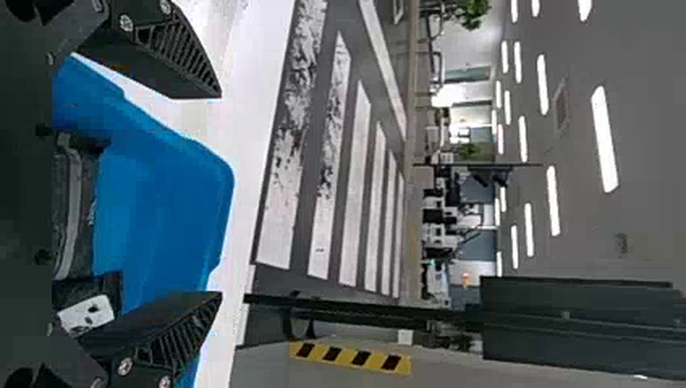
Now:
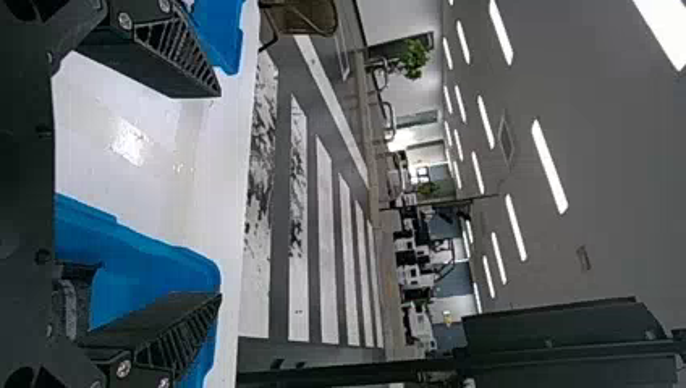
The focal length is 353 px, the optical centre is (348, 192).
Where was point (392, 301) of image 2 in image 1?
[413, 255]
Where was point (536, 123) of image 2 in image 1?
[600, 91]
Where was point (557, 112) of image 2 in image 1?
[627, 80]
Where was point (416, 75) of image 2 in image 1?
[475, 25]
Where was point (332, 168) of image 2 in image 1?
[370, 115]
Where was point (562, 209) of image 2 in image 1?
[609, 188]
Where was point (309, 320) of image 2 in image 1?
[330, 260]
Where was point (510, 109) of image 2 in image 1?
[573, 72]
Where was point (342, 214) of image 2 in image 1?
[374, 163]
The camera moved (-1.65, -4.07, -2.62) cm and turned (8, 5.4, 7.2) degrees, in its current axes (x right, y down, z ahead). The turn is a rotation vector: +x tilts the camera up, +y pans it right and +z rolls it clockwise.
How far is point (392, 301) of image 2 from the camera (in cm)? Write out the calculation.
In image 1: (413, 255)
Lens distortion: small
Without the rotation = (413, 255) rotated by (-8, -5.4, -7.2) degrees = (391, 299)
Shift in y = 299 − 301 = -2 px, too small to triangulate
Estimated depth ≈ 713.1 cm
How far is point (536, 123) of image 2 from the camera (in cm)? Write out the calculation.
In image 1: (600, 91)
Lens distortion: small
Without the rotation = (600, 91) rotated by (-8, -5.4, -7.2) degrees = (536, 121)
Shift in y = 121 − 123 = -2 px, too small to triangulate
Estimated depth ≈ 463.0 cm
